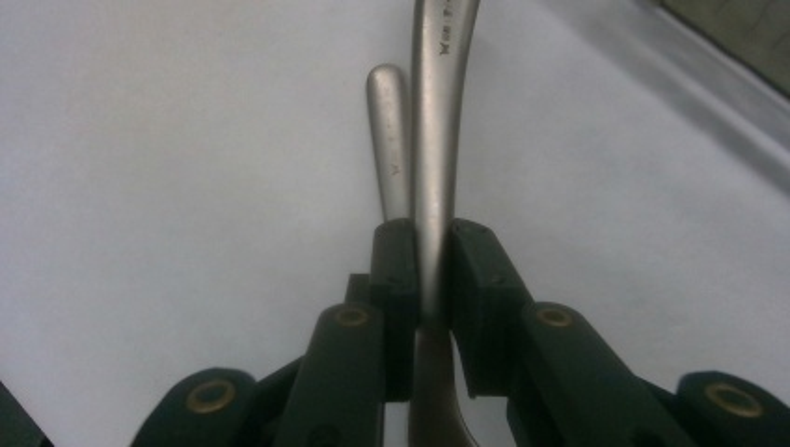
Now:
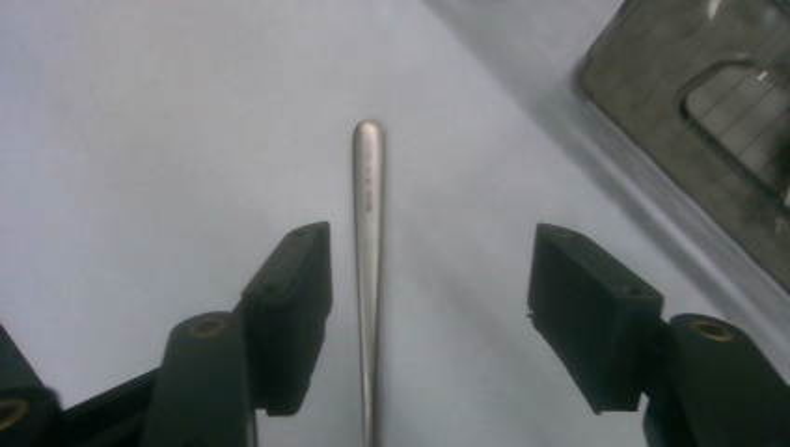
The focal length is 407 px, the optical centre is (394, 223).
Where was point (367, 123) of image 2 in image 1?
[381, 69]
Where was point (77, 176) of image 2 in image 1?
[47, 171]
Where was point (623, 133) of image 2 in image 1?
[707, 43]
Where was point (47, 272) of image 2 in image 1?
[25, 287]
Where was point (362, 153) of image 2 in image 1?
[378, 106]
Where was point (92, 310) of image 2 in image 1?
[79, 326]
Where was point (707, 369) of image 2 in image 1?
on the gripper
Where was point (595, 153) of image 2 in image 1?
[672, 74]
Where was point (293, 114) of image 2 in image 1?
[290, 69]
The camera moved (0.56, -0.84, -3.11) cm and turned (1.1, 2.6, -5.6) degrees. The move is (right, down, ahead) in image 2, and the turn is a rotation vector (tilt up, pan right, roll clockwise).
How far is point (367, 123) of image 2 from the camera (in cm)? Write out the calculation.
Same point in image 1: (381, 69)
Lens distortion: small
With the camera's turn undone = (381, 69) rotated by (-1.1, -2.6, 5.6) degrees = (377, 76)
Shift in y = 76 − 123 = -47 px
Pixels from centre = 76 − 223 = -147 px
Depth = (focal length × move down − pixels from centre × move ahead) / shift = (407 × (-0.84) − (-147) × (-3.11)) / (-47) = (-341.88 − 457.17) / (-47) = -799.05 / (-47) = 17.0 cm
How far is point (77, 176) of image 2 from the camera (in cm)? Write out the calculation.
Same point in image 1: (47, 171)
Lens distortion: small
With the camera's turn undone = (47, 171) rotated by (-1.1, -2.6, 5.6) degrees = (22, 141)
Shift in x = 22 − 77 = -55 px
Pixels from centre = 22 − 394 = -372 px
Depth = (focal length × move right − pixels from centre × move ahead) / shift = (407 × 0.56 − (-372) × (-3.11)) / (-55) = (227.92 − 1156.92) / (-55) = -929 / (-55) = 16.9 cm
